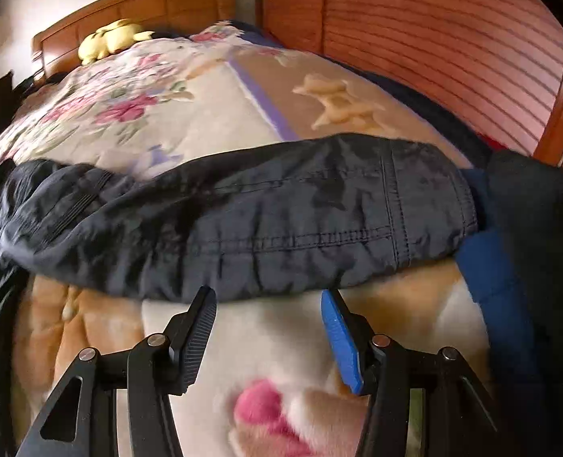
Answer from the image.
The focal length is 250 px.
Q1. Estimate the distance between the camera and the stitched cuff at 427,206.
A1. Roughly 13.2 cm.

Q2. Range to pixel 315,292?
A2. The depth is 12.9 cm.

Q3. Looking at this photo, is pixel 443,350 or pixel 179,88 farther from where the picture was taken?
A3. Pixel 179,88 lies farther out.

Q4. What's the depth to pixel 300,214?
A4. That's 14.1 cm.

